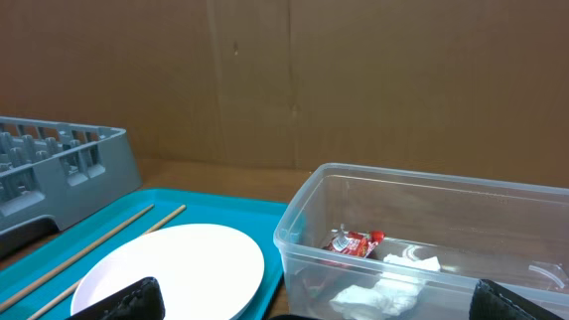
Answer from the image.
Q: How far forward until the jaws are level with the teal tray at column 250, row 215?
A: Along where the gripper points, the separation between its tips and the teal tray is 34.5 cm.
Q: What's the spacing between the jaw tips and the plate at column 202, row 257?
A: The plate at column 202, row 257 lies roughly 32.3 cm from the fingertips.
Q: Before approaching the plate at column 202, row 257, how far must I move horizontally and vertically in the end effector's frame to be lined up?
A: The in-plane displacement from the gripper axis to the plate at column 202, row 257 amounts to 13.6 cm left and 17.5 cm down.
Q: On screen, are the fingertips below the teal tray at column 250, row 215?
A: Yes.
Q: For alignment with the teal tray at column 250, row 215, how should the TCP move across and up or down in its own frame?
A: The alignment correction needed for the teal tray at column 250, row 215 in the end effector's frame is 9.9 cm left and 18.1 cm down.
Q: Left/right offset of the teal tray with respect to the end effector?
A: The horizontal offset in the image from the tool tip to the teal tray is 9.9 cm left.
